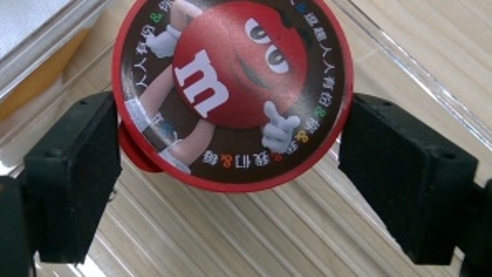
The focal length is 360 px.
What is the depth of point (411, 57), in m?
0.185
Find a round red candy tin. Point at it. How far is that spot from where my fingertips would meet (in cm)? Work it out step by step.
Where the fingertips would meet: at (228, 113), depth ≈ 11.2 cm
Round red candy tin: at (232, 77), depth ≈ 8.3 cm
Forward = object depth - fingertip depth = 8.3 - 11.2 = -2.9 cm
Right of the fingertips ≈ -0.1 cm
Down from the fingertips ≈ -1.0 cm
Total distance = √(forward² + right² + down²) = √((-2.9)² + (-0.1)² + (-1.0)²) = 3.1 cm
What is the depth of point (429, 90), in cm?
18.1
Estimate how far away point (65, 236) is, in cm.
6.7
